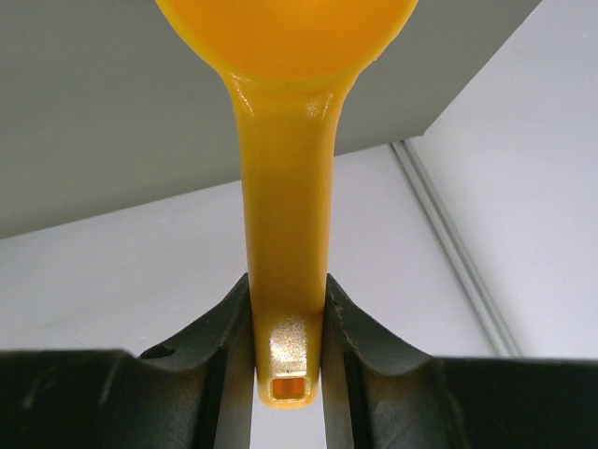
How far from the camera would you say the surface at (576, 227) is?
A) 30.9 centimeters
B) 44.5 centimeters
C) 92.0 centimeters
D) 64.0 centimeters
B) 44.5 centimeters
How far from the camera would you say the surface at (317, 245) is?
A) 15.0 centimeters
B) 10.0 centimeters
B) 10.0 centimeters
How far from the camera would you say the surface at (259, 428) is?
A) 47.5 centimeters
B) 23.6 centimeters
A) 47.5 centimeters
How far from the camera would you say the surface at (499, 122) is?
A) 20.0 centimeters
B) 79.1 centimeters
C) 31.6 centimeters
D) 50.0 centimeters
D) 50.0 centimeters
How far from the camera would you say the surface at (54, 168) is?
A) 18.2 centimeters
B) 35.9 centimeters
B) 35.9 centimeters
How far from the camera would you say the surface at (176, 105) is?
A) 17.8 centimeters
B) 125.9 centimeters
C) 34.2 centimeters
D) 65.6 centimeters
C) 34.2 centimeters
